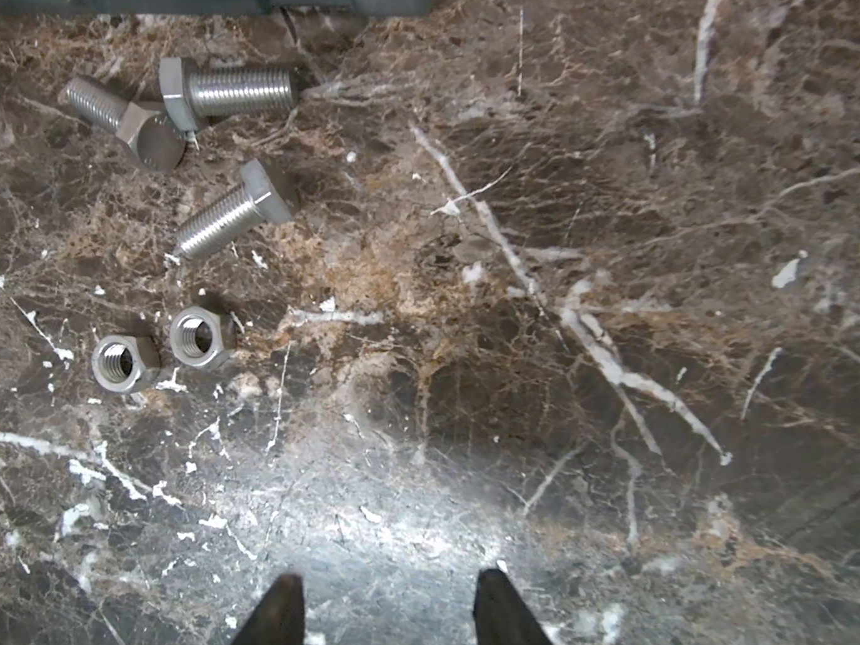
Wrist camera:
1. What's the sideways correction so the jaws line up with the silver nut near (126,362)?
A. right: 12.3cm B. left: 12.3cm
B. left: 12.3cm
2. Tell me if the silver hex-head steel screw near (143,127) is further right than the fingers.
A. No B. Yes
A. No
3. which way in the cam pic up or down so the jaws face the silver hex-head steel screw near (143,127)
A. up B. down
A. up
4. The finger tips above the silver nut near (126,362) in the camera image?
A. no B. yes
A. no
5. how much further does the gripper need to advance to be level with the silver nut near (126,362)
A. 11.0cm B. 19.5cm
A. 11.0cm
